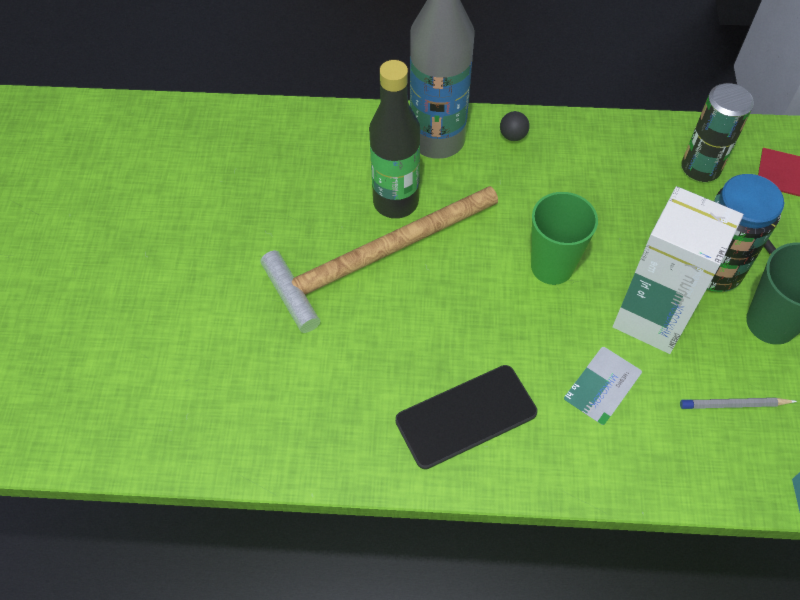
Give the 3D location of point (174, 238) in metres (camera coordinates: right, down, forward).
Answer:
(-0.287, -0.078, 1.127)

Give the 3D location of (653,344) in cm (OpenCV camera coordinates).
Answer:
(29.7, 5.2, 104.0)

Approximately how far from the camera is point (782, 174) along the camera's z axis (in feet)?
3.835

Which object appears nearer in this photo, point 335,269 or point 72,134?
point 335,269

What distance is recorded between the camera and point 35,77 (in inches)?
87.41

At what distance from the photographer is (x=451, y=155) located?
46.91 inches

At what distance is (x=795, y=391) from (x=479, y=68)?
4.647 ft

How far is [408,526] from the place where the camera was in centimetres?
163.5

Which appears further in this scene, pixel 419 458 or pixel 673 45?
pixel 673 45

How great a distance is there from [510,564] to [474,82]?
1.183m

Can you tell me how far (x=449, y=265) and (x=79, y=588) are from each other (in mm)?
971

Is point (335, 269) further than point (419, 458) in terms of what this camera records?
Yes

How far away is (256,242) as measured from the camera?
112.3 centimetres

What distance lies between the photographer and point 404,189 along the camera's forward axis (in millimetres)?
1092

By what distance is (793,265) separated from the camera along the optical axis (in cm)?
101.5

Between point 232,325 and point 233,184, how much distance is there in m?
0.214

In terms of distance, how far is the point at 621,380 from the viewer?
3.349 ft

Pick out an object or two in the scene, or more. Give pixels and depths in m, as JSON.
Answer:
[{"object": "ball", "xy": [514, 126], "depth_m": 1.173}, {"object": "hammer", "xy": [363, 256], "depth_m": 1.083}]
